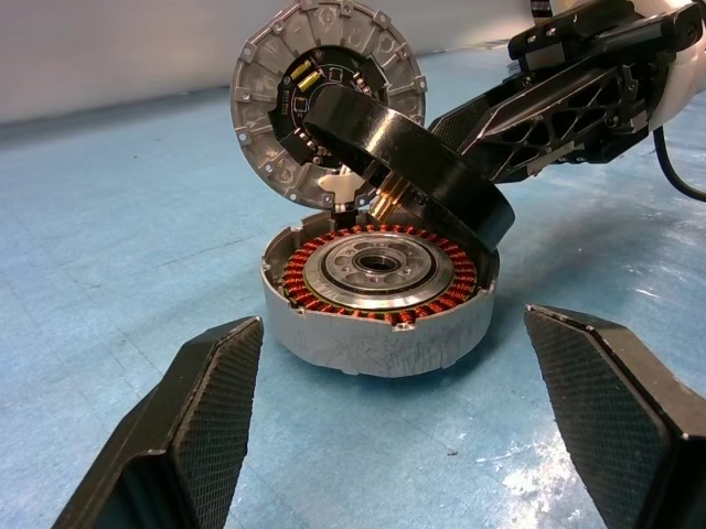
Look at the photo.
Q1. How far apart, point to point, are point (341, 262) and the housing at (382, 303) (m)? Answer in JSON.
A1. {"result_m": 0.029}

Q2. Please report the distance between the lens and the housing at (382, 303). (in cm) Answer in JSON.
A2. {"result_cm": 14.6}

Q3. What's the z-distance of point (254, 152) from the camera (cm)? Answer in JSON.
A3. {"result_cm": 17.7}

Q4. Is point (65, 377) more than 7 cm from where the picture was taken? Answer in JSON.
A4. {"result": true}

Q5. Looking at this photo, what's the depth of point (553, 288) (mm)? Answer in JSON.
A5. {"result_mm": 196}

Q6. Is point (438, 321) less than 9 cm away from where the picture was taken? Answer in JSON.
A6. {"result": false}

